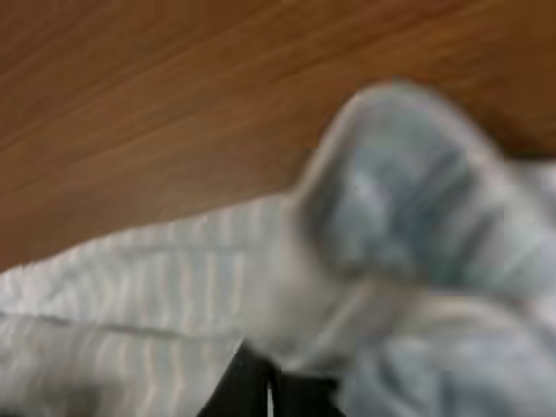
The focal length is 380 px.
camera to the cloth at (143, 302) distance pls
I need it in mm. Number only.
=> 130
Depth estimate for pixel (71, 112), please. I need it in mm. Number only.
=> 173
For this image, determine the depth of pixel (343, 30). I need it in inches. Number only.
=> 4
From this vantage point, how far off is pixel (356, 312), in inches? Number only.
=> 4
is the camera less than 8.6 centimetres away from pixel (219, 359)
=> No
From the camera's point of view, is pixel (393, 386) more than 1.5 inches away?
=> Yes
